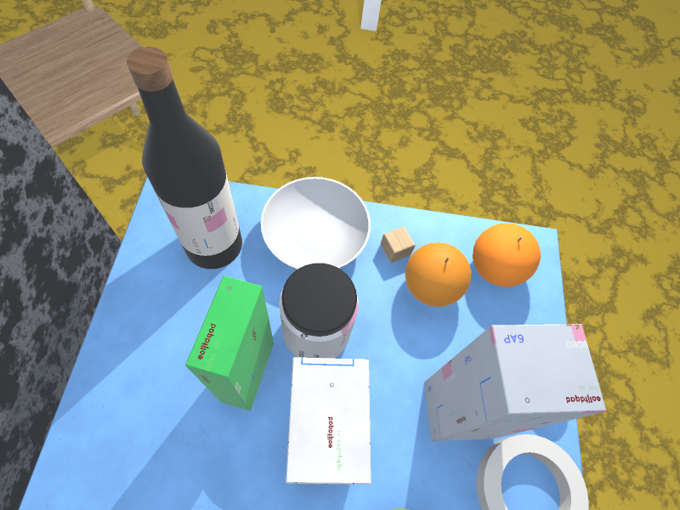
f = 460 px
I need to know: is the cube @ (397, 244) over 90 cm from the camera? Answer yes or no.
No.

Can you measure the cube @ (397, 244) to the box @ (329, 422) (cm)? Number only.
29.2

Which has the larger distance to the camera, pixel (531, 354) or pixel (300, 280)?
pixel (300, 280)

